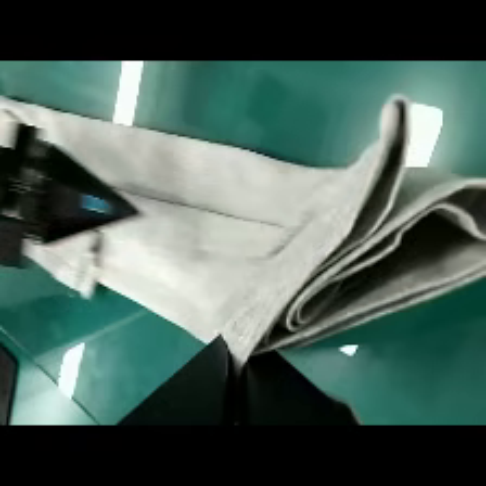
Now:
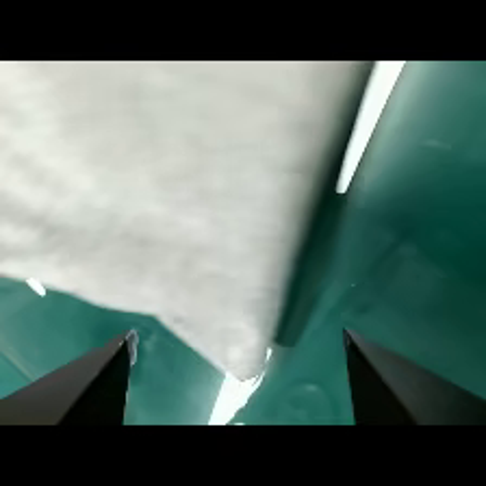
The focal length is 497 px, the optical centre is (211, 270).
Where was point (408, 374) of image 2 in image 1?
on the gripper
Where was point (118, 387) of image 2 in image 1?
on the gripper
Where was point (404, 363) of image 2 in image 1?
on the gripper
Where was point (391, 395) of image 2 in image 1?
on the gripper
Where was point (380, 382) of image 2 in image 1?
on the gripper
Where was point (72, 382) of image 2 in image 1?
on the gripper
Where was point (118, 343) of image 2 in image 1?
on the gripper
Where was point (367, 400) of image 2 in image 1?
on the gripper
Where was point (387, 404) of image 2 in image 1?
on the gripper
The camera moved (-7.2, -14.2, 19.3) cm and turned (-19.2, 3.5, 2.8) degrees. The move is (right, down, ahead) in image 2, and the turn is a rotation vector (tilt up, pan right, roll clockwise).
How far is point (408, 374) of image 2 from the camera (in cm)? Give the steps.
Same point in image 1: it moves with the camera, so can't triangulate
Depth by eye ≈ 12.7 cm
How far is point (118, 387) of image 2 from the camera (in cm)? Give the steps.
Same point in image 1: it moves with the camera, so can't triangulate
Depth by eye ≈ 15.2 cm
